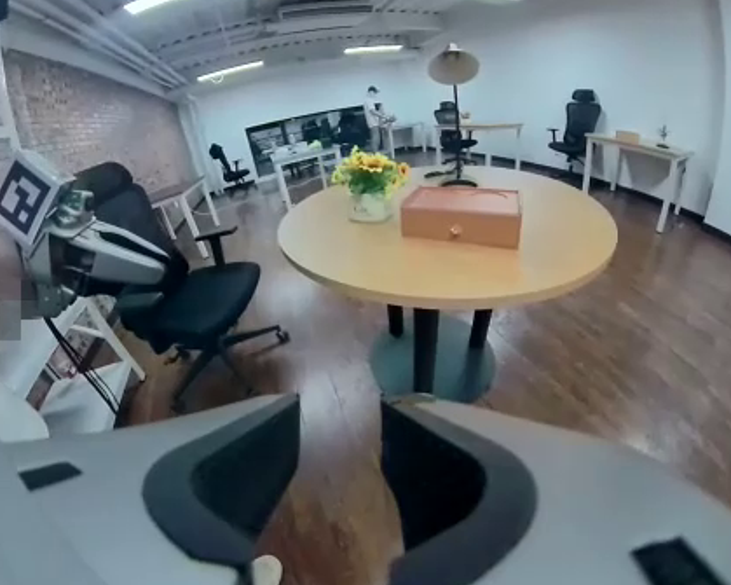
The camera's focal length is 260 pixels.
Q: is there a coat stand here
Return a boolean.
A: False
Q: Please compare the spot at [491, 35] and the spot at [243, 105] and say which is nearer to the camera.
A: spot at [491, 35]
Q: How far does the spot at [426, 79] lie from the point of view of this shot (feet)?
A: 14.0
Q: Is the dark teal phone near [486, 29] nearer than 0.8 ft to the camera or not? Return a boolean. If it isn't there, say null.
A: null
